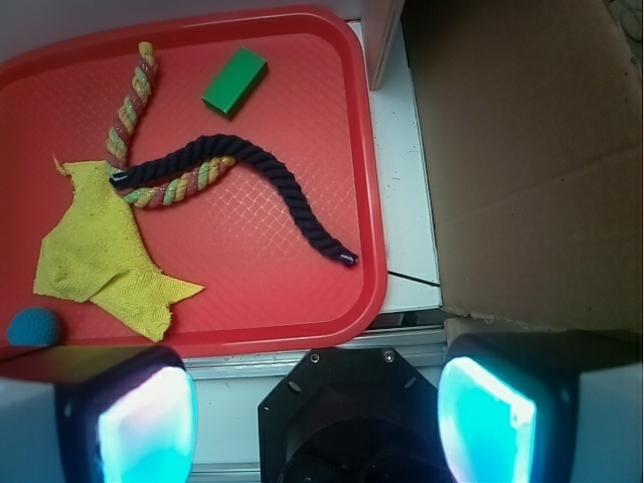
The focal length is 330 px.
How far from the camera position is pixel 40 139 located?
30.6 centimetres

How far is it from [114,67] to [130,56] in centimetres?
1.9

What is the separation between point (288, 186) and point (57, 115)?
0.244 m

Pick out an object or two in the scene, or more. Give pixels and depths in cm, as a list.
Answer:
- ball (34, 327): 26.5 cm

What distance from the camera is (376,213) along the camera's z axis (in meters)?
0.282

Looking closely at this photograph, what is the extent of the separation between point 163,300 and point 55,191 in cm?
15.4

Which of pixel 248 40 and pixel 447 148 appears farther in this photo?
pixel 248 40

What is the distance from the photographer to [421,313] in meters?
0.283

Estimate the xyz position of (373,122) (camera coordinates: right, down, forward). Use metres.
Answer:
(0.062, -0.113, 0.299)

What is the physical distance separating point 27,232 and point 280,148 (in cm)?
25.6

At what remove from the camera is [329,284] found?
0.286m

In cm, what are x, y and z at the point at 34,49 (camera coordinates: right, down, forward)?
(-28.1, -20.3, 30.6)

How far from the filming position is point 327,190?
0.293 meters

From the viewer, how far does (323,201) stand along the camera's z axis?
29.2cm

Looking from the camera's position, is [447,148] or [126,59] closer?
[447,148]

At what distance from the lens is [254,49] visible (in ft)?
1.004

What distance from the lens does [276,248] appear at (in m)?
0.289
